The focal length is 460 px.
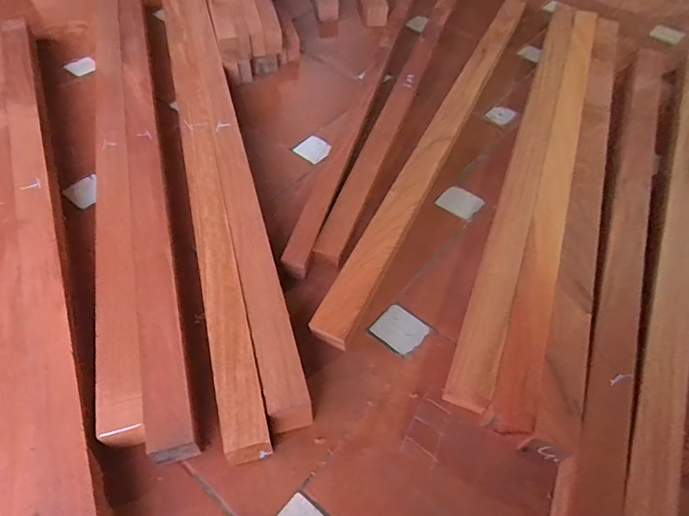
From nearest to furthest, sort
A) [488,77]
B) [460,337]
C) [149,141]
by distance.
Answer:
[460,337]
[149,141]
[488,77]

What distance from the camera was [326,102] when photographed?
3.408ft

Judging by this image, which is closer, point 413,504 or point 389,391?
point 413,504

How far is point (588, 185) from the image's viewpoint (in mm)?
820

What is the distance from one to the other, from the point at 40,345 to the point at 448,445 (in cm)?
55.0

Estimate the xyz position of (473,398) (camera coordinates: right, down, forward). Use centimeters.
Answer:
(16.5, 18.1, 59.4)

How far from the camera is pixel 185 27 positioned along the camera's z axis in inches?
43.78

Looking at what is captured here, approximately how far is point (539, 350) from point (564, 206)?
0.293m

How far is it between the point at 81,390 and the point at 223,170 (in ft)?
1.393

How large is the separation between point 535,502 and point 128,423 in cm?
50.1

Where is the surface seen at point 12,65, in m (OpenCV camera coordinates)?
(-0.701, -0.406, 0.971)

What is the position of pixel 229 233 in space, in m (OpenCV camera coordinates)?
(-0.183, -0.038, 0.726)

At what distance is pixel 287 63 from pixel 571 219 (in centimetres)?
76.1

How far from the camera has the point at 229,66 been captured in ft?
3.375

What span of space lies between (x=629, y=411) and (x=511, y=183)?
0.426 metres

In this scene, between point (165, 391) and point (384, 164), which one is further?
point (384, 164)

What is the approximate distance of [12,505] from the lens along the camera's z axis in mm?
480

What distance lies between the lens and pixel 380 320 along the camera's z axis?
70.2 centimetres

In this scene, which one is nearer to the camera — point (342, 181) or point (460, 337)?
point (460, 337)

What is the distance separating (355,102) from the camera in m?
1.011

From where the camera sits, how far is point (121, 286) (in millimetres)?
654

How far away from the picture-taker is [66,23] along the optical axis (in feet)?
3.891

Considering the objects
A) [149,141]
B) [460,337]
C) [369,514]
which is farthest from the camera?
[149,141]
